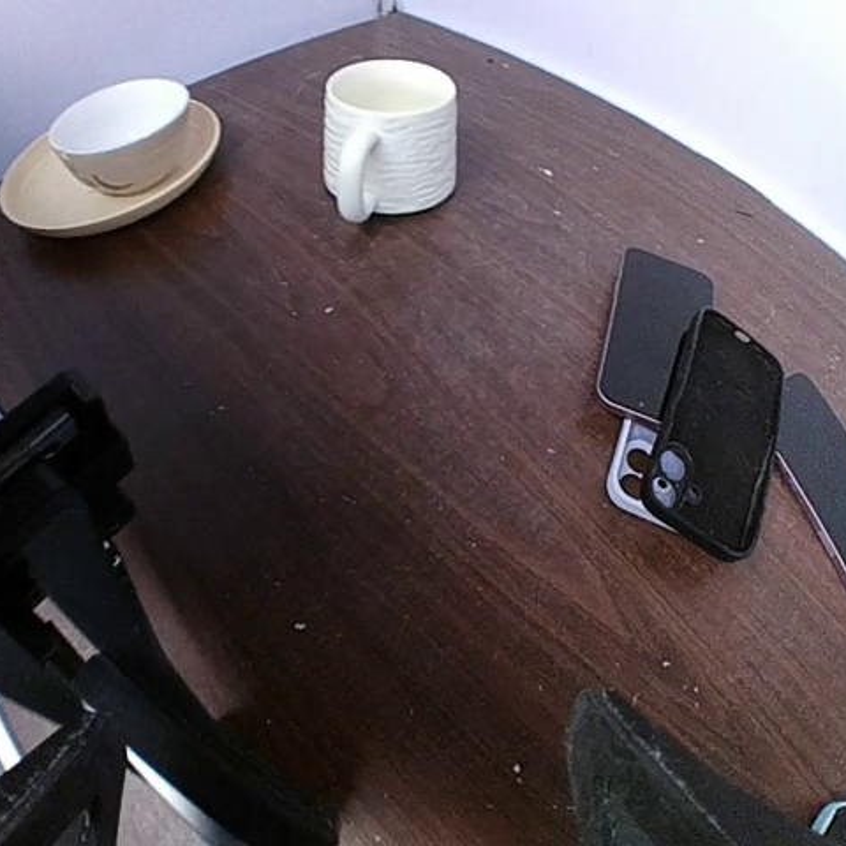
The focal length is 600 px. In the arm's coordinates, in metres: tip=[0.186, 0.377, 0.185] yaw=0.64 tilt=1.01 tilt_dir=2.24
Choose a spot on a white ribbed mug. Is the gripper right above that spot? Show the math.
White ribbed mug: pixel (388, 148)
Going straight down, the gripper lands at: (369, 762)
Error right in the picture ~ 0.029 m
Error up in the picture ~ 0.347 m
Picture right, in the arm's axes = (cos(yaw), sin(yaw)) = (cos(0.64), sin(0.64)) = (0.802, 0.597)
Picture up, in the arm's axes = (-sin(yaw), cos(yaw)) = (-0.597, 0.802)
Move = error right * picture right + error up * picture up = 0.029 * (0.802, 0.597) + 0.347 * (-0.597, 0.802) = (-0.184, 0.296) m
Goal = tip + move = (0.186, 0.377) + (-0.184, 0.296) = (0.002, 0.673) m
Distance to move = sqrt((-0.184)**2 + 0.296**2) = 0.349 m
Lined up (within 0.02 m)? 0.349 >= 0.02, so no
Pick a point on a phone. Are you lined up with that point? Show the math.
Phone: pixel (705, 480)
Going straight down, the gripper lands at: (369, 762)
Error right in the picture ~ 0.184 m
Error up in the picture ~ 0.118 m
Picture right, in the arm's axes = (cos(yaw), sin(yaw)) = (cos(0.64), sin(0.64)) = (0.802, 0.597)
Picture up, in the arm's axes = (-sin(yaw), cos(yaw)) = (-0.597, 0.802)
Move = error right * picture right + error up * picture up = 0.184 * (0.802, 0.597) + 0.118 * (-0.597, 0.802) = (0.077, 0.204) m
Goal = tip + move = (0.186, 0.377) + (0.077, 0.204) = (0.263, 0.581) m
Distance to move = sqrt(0.077**2 + 0.204**2) = 0.218 m
Lined up (within 0.02 m)? 0.218 >= 0.02, so no
